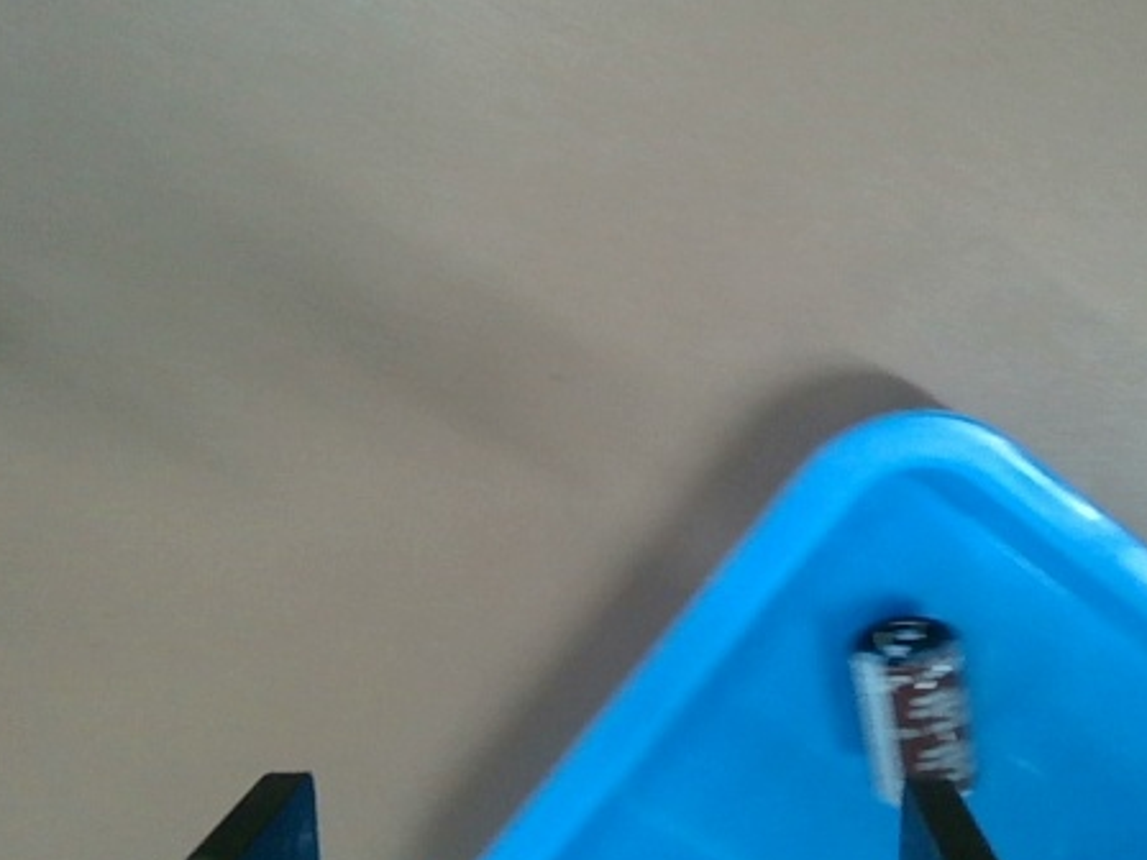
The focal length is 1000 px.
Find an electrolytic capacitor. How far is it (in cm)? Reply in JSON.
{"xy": [905, 661], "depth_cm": 26.5}
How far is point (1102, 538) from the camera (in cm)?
25.4
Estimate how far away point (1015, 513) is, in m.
0.26
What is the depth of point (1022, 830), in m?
0.31
